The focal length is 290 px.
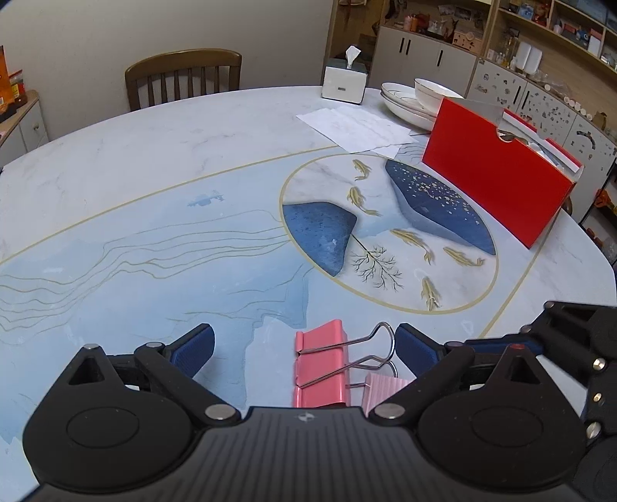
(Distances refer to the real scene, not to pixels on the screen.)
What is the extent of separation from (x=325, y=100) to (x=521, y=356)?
0.58 m

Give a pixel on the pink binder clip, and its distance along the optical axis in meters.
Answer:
(320, 367), 0.153 meters

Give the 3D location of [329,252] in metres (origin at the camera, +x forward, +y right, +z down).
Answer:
(0.242, 0.021, -0.004)

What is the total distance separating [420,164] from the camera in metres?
0.39

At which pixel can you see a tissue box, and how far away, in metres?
(343, 83), 0.507 metres

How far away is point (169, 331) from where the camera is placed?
175 mm

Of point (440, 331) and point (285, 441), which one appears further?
point (440, 331)

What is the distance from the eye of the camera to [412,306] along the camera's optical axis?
0.21 metres

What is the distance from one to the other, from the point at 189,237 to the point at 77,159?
0.28m

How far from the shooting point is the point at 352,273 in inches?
9.02

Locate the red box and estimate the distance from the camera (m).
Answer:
[498,185], 0.302 m

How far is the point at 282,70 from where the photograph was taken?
3.726ft

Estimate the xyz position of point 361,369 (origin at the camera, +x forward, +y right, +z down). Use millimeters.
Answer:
(174, 37, 72)

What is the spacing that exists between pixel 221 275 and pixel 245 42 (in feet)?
3.87

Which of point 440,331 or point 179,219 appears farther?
point 179,219

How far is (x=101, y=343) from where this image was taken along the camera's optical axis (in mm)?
157

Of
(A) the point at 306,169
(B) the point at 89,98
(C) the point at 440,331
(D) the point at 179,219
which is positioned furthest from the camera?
(B) the point at 89,98

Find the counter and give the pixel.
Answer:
(162, 162)

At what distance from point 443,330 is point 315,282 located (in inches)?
4.24

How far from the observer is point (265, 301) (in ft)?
0.66

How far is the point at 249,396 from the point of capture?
0.15 metres
